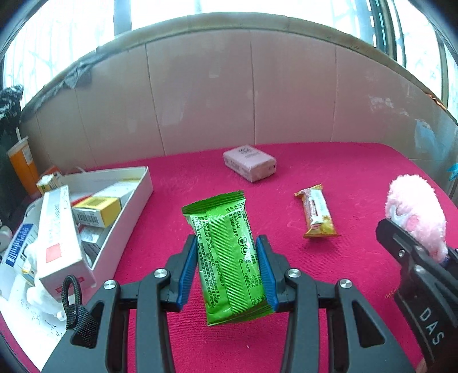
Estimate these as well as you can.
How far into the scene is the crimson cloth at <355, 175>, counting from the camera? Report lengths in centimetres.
24.3
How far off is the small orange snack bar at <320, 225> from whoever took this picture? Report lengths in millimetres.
153
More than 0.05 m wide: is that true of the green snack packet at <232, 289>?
No.
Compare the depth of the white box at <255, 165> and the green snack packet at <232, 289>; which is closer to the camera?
green snack packet
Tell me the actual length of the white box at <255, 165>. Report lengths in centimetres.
7.9
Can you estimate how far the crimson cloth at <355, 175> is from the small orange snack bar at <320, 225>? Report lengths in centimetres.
17.1
